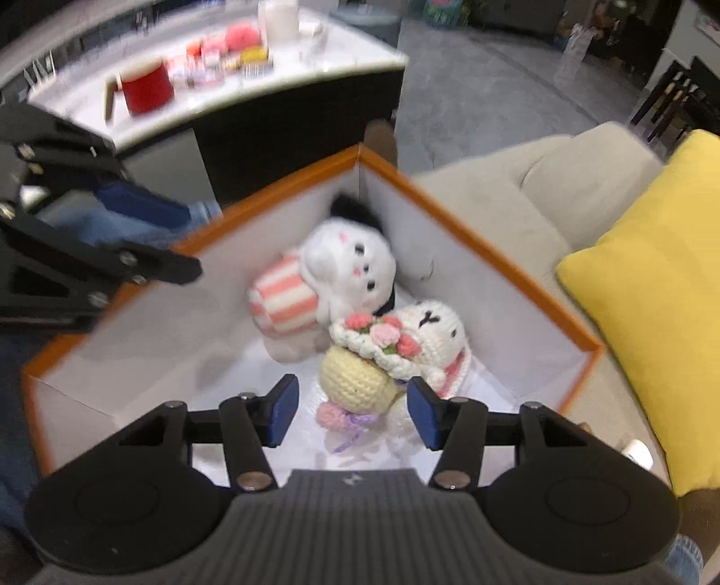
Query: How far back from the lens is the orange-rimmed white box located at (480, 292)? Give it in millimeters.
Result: About 215 millimeters.
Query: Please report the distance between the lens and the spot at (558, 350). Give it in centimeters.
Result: 17.8 centimeters from the camera.
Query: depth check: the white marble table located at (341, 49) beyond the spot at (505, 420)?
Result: yes
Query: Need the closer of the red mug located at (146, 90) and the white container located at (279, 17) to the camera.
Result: Going with the red mug.
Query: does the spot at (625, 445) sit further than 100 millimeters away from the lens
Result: yes
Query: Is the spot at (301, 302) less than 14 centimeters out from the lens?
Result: no
